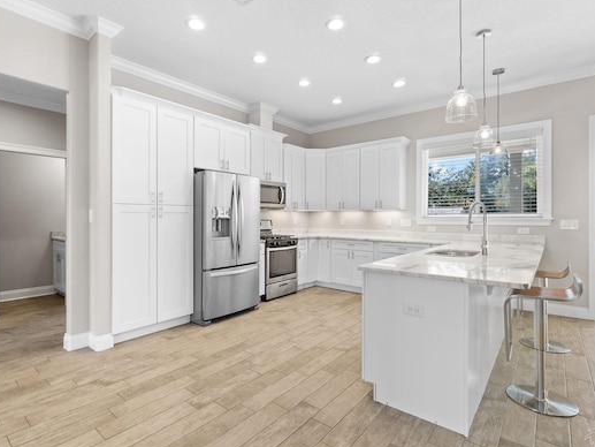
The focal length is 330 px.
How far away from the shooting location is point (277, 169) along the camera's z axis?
210 inches

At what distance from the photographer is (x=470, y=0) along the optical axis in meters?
2.75

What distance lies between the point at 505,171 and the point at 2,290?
24.5 ft

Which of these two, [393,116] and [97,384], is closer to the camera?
[97,384]

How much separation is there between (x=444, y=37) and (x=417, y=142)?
2.10 metres

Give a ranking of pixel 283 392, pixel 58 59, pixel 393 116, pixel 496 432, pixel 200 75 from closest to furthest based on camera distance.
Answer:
1. pixel 496 432
2. pixel 283 392
3. pixel 58 59
4. pixel 200 75
5. pixel 393 116

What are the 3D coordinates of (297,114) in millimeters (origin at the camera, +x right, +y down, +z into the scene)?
(-13, -1935, 5855)

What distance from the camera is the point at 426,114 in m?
5.27

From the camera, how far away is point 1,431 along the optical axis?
183 cm

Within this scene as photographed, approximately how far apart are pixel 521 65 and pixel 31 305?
710cm

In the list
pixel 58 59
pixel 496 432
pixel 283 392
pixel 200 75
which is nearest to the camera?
pixel 496 432

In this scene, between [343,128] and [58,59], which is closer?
[58,59]

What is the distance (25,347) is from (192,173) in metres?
2.36

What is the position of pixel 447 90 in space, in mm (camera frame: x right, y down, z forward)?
(2097, -1876, 4751)

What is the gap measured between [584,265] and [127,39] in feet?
18.8

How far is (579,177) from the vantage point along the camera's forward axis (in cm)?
416

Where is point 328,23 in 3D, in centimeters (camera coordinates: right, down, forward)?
(28, -184, 304)

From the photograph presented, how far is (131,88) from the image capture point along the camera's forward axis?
12.5 ft

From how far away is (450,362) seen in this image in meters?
1.96

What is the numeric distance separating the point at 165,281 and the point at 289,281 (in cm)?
211

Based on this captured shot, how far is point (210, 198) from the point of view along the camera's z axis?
3.74 meters

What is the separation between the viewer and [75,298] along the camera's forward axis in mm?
2985

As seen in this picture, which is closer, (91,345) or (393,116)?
(91,345)
